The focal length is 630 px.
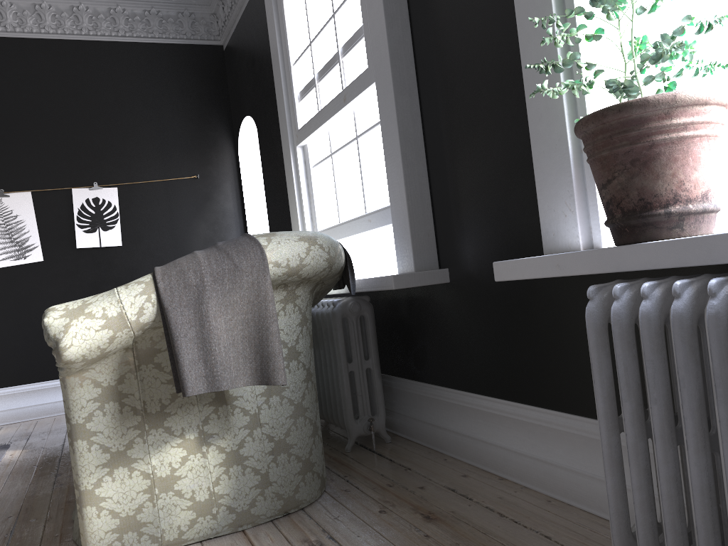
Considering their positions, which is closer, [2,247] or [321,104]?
[321,104]

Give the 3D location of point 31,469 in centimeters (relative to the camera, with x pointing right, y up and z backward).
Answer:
(-202, -112, -383)

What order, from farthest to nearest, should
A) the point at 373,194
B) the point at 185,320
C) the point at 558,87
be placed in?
the point at 373,194
the point at 185,320
the point at 558,87

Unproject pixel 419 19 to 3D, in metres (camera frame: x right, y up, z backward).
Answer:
(0.26, 1.25, -2.96)

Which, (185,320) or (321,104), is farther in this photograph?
(321,104)

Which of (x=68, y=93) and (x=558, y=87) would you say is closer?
(x=558, y=87)

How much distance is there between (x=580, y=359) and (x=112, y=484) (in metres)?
1.72

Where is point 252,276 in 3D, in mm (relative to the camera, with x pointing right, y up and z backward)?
(-401, 31, -2255)

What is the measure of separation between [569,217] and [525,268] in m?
0.22

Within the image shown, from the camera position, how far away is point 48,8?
5.91 meters

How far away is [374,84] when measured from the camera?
326cm

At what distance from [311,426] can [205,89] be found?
15.9ft

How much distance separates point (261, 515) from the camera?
246cm

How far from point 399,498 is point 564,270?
1.26 meters

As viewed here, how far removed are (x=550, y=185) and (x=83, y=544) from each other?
2035 mm

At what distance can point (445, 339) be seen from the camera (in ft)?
10.1

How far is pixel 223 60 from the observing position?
659cm

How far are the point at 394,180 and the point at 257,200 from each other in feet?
12.3

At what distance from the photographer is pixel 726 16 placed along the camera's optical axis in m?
1.48

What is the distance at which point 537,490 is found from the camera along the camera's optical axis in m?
2.46

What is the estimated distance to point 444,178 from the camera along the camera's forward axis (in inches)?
115

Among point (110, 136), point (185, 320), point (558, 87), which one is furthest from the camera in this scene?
point (110, 136)

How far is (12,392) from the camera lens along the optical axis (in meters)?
5.70
